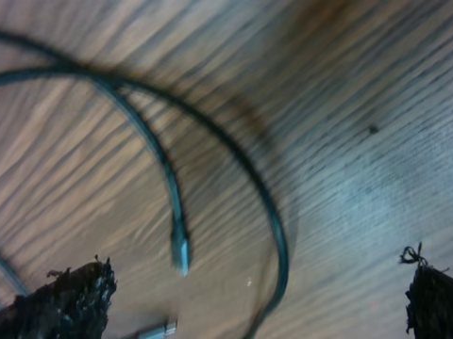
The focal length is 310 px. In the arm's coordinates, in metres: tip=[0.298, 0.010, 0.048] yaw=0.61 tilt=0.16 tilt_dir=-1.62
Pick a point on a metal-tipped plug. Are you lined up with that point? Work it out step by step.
Metal-tipped plug: at (179, 239)
Going straight down, the gripper lands at: (276, 181)
Gap right in the image ≈ -0.051 m
Gap up in the image ≈ -0.040 m
Image right, in the arm's axes = (cos(yaw), sin(yaw)) = (cos(0.61), sin(0.61)) = (0.820, 0.573)
Image up, in the arm's axes = (-sin(yaw), cos(yaw)) = (-0.573, 0.820)
Move = gap right × image right + gap up × image up = -0.051 × (0.820, 0.573) + (-0.040) × (-0.573, 0.820) = (-0.019, -0.062) m
Target = tip + move = (0.298, 0.010) + (-0.019, -0.062) = (0.279, -0.052) m
Length of the move = √((-0.019)² + (-0.062)²) = 0.065 m
Lined up (within 0.02 m)? 0.065 ≥ 0.02, so no
